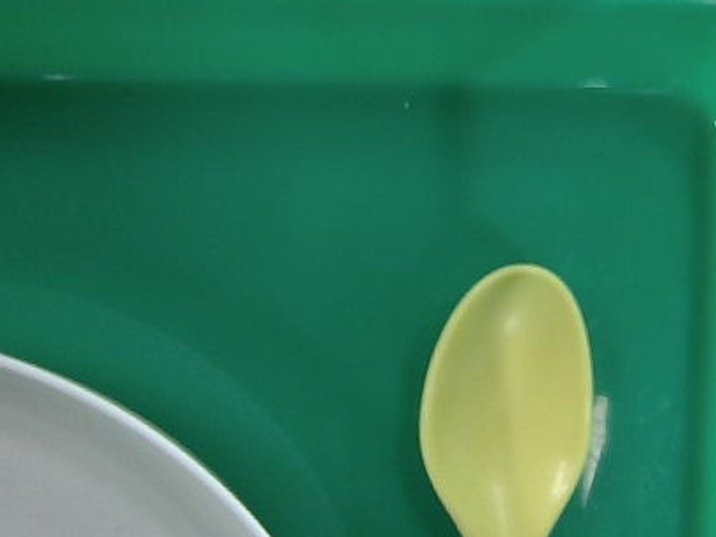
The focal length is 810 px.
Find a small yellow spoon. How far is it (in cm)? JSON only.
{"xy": [508, 383], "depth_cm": 14.6}
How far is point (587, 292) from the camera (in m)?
0.162
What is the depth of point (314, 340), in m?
0.158
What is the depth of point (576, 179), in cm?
15.9
